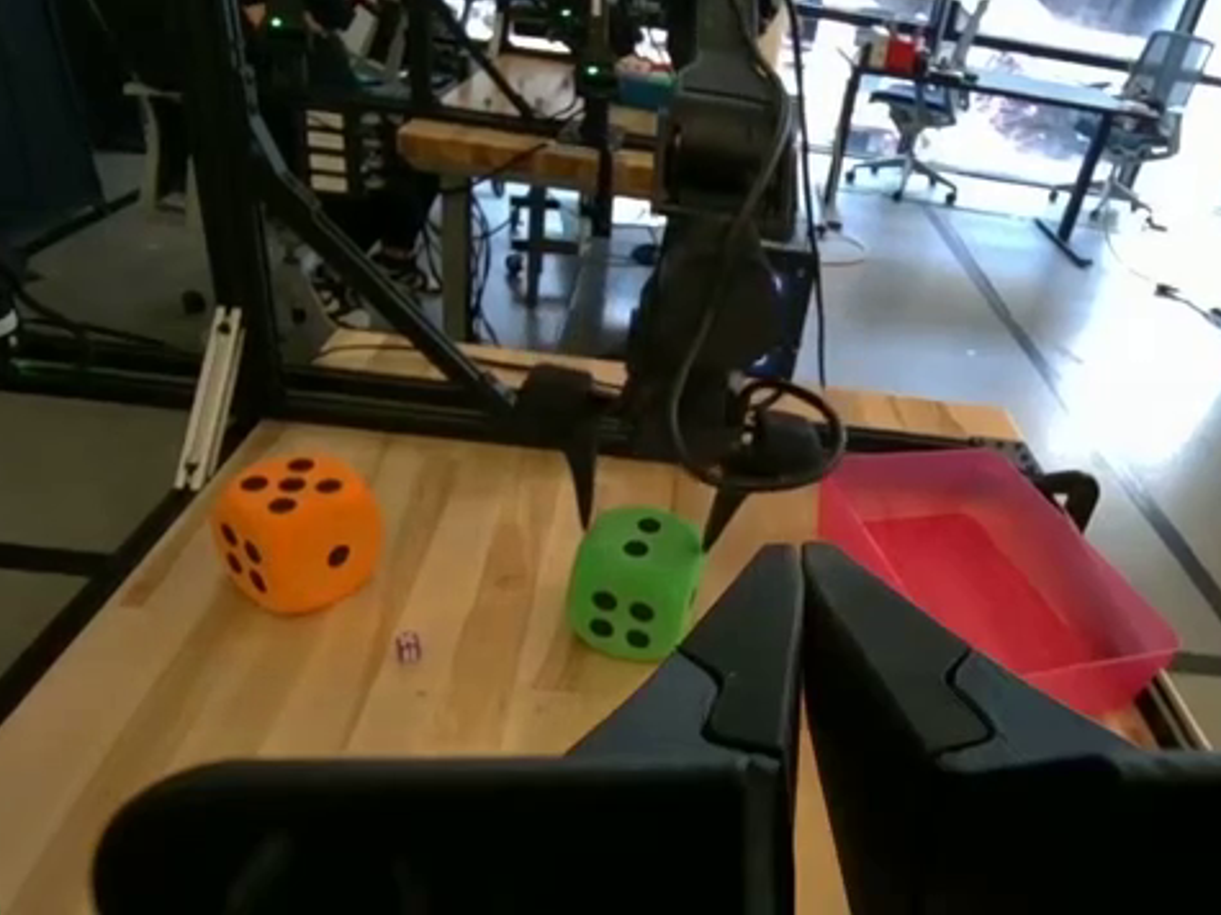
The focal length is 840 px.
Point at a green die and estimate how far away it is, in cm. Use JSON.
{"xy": [641, 559], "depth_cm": 55.2}
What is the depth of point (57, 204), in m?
2.830
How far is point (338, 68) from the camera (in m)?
1.700
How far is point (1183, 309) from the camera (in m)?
4.088
